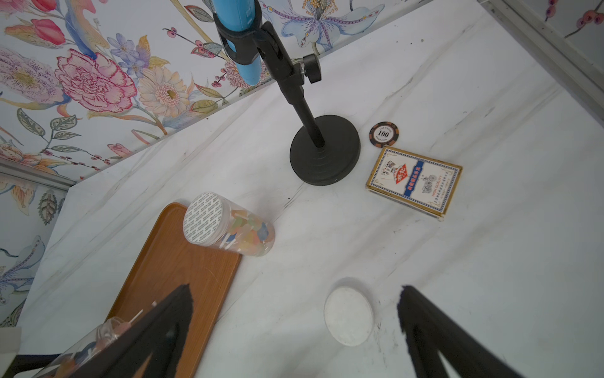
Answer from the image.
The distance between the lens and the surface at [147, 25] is 36.9cm.
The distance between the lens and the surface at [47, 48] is 37.8cm.
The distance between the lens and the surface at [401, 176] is 25.6cm.
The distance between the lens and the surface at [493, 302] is 19.9cm.
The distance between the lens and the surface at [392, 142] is 29.3cm.
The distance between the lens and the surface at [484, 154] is 24.5cm.
